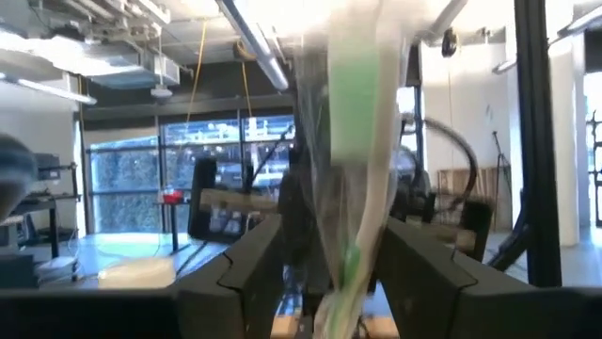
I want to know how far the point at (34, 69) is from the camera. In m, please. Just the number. 4.05
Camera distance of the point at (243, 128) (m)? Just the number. 4.66
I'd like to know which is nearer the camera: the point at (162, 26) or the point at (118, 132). point at (162, 26)
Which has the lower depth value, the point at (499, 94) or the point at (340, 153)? point at (340, 153)
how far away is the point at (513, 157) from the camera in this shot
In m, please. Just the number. 3.99
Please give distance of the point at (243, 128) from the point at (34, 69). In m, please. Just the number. 2.86
